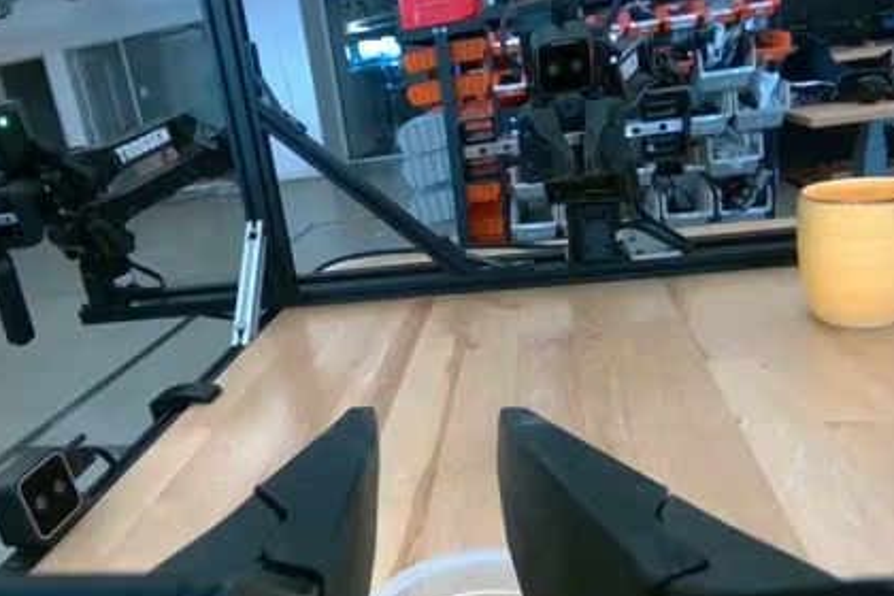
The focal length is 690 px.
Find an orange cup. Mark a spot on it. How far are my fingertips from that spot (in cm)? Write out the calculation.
Where the fingertips would meet: at (435, 435), depth ≈ 10.9 cm
Orange cup: at (867, 216), depth ≈ 48.9 cm
Forward = object depth − fingertip depth = 48.9 − 10.9 = 38.0 cm
Right of the fingertips ≈ 34.7 cm
Down from the fingertips ≈ -9.2 cm
Distance = √(forward² + right² + down²) = √(38.0² + 34.7² + (-9.2)²) = 52.3 cm
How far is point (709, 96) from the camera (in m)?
2.069
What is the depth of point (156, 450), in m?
0.534
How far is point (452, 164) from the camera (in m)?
2.735
